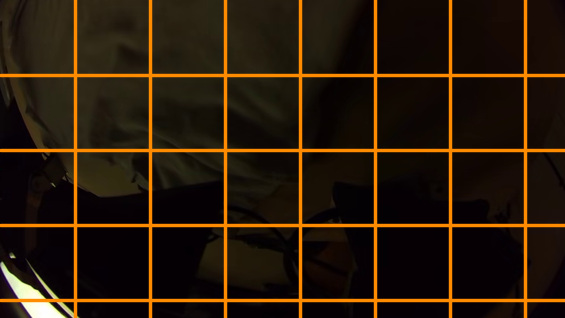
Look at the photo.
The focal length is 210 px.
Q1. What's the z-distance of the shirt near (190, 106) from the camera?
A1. about 12.6 centimeters

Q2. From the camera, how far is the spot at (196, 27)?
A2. about 8.9 centimeters

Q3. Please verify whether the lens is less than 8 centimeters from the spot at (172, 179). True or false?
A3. false

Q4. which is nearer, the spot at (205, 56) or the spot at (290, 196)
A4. the spot at (205, 56)

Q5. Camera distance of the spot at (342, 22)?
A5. about 8.0 centimeters

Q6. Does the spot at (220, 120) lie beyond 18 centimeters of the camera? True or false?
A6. false

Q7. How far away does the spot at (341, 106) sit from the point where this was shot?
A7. about 11.4 centimeters

